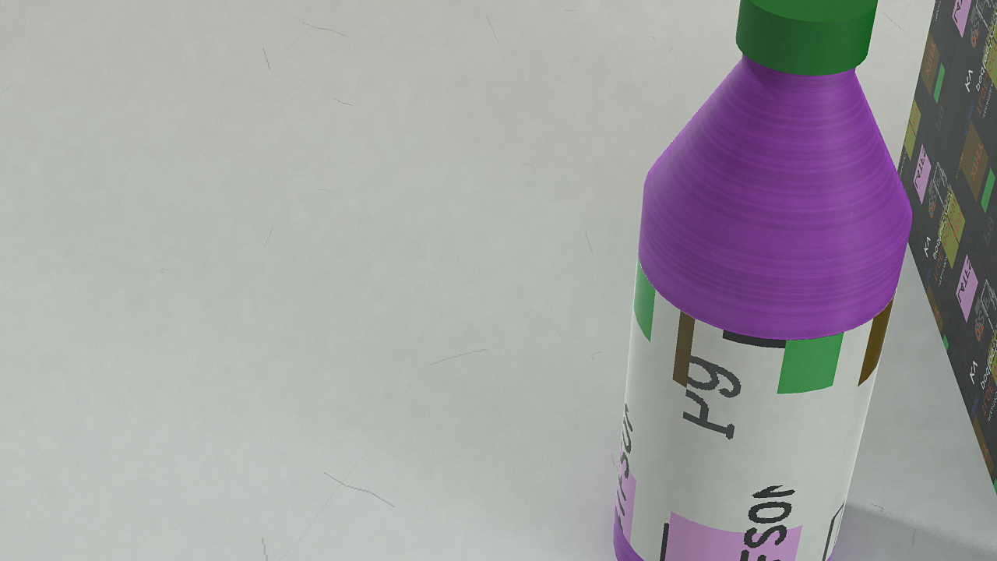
(1) dist the surface at (x=846, y=525) to the surface at (x=119, y=159)?
A. 29 in B. 13 in
Solution: B
(2) Guess how far the bottle located at (x=761, y=300) is from the lens.
A. 12 in B. 8 in C. 30 in D. 19 in
Solution: A
(3) Between the surface at (x=926, y=185) and the surface at (x=688, y=424), what's closest to the camera?
A. the surface at (x=926, y=185) B. the surface at (x=688, y=424)
Solution: B
(4) camera distance: the surface at (x=947, y=58) less than the surface at (x=119, y=159)?
A. Yes B. No
Solution: A
